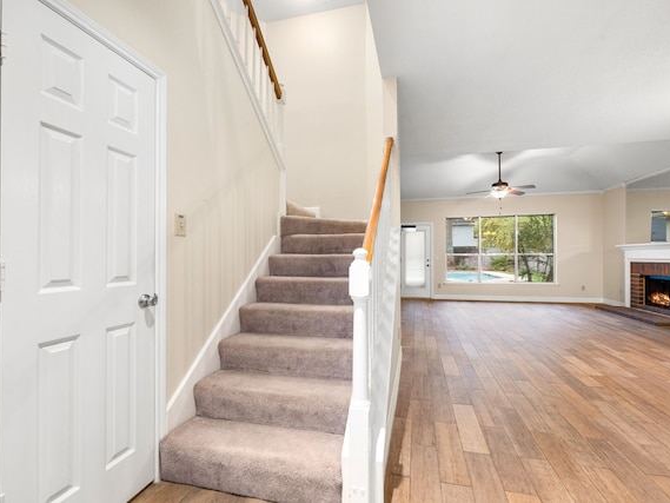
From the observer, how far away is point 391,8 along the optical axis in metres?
2.24

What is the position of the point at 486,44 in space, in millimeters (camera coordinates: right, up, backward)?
(1218, 1659, -2557)

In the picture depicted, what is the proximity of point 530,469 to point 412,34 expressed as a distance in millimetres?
2975

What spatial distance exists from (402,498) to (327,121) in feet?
13.6

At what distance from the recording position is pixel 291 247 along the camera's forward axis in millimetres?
3040

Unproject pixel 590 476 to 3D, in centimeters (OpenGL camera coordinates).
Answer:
(135, -119, -167)

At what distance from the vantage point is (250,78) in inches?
101

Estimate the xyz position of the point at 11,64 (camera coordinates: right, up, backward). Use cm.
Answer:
(-104, 60, -107)

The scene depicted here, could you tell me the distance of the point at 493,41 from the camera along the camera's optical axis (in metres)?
2.53

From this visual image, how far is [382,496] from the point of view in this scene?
4.75 ft

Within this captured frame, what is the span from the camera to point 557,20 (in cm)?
228

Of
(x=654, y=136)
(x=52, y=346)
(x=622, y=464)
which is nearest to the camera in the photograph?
(x=52, y=346)

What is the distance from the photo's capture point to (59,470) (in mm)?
1224

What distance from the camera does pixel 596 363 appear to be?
3.40 meters

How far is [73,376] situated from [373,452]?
1263 millimetres

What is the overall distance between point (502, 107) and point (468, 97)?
52 cm

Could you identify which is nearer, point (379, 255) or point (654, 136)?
point (379, 255)

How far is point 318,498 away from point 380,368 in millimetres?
674

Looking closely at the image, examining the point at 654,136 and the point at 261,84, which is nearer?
the point at 261,84

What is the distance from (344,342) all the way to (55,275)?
4.76 feet

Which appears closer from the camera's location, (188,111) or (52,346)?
(52,346)

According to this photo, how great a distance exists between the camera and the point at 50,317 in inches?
46.9

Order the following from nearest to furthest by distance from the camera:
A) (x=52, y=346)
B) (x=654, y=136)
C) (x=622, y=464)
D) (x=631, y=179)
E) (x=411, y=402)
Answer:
(x=52, y=346), (x=622, y=464), (x=411, y=402), (x=654, y=136), (x=631, y=179)
